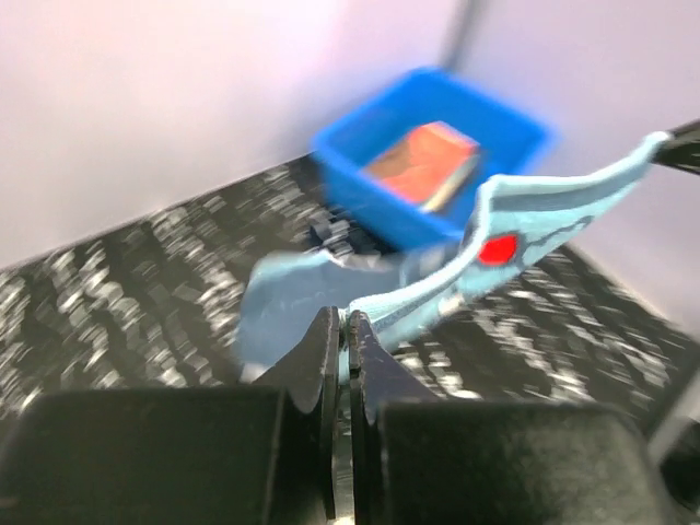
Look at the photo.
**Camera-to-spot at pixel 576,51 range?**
It's roughly 732 mm from the lens.

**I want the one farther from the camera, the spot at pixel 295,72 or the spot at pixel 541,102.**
The spot at pixel 541,102 sits farther back.

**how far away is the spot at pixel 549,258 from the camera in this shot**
The camera is 782 mm from the spot at pixel 549,258.

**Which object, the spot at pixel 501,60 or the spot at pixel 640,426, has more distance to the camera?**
The spot at pixel 501,60 is deeper.

